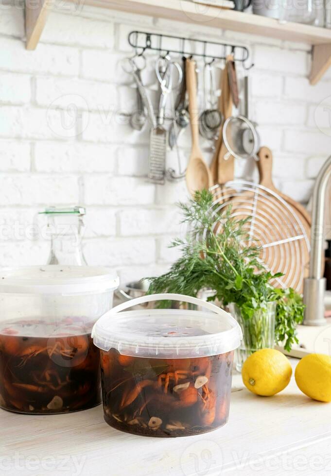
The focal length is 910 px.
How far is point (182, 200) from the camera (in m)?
1.926
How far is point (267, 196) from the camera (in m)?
2.034
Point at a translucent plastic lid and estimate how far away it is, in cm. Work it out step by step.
Location: (167, 330)
Edges: (93, 329), (240, 330)
Apparent span = sqrt((240 - 93)**2 + (330 - 329)**2) = 147 px
Real span ~ 20.1 cm
Distance from the camera = focal length * real span / apparent span = 910 * 20.1 / 147 = 124.4 cm
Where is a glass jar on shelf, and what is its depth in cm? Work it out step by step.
Location: (65, 235)
Edges: (64, 208), (67, 264)
Apparent span = sqrt((67 - 64)**2 + (264 - 208)**2) = 56 px
Real span ~ 9.4 cm
Distance from the camera = focal length * real span / apparent span = 910 * 9.4 / 56 = 152.8 cm
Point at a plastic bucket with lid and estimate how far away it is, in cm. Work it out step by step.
Location: (166, 366)
Edges: (101, 378), (238, 346)
Apparent span = sqrt((238 - 101)**2 + (378 - 346)**2) = 141 px
Real span ~ 18.6 cm
Distance from the camera = focal length * real span / apparent span = 910 * 18.6 / 141 = 120.0 cm
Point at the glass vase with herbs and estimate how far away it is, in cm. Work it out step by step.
Location: (231, 276)
Edges: (179, 205), (289, 349)
Apparent span = sqrt((289 - 179)**2 + (349 - 205)**2) = 181 px
Real span ~ 29.8 cm
Distance from the camera = focal length * real span / apparent span = 910 * 29.8 / 181 = 149.8 cm
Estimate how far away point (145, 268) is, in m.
1.907
